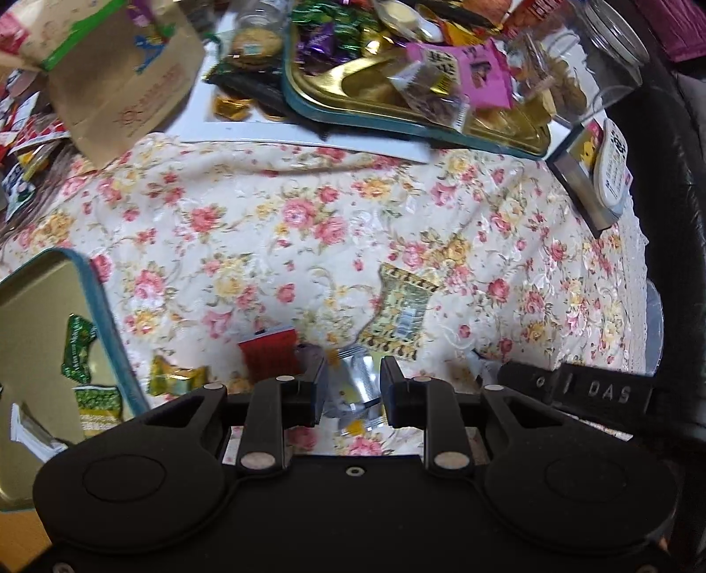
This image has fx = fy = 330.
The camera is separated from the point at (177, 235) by 24.6cm.
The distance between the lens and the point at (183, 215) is 24.7cm.
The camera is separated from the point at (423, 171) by 29.3cm.
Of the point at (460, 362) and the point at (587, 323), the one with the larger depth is the point at (587, 323).
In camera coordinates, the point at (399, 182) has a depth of 29.3cm.
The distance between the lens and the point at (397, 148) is 28.1cm.
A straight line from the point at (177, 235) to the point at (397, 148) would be 20.8cm long.
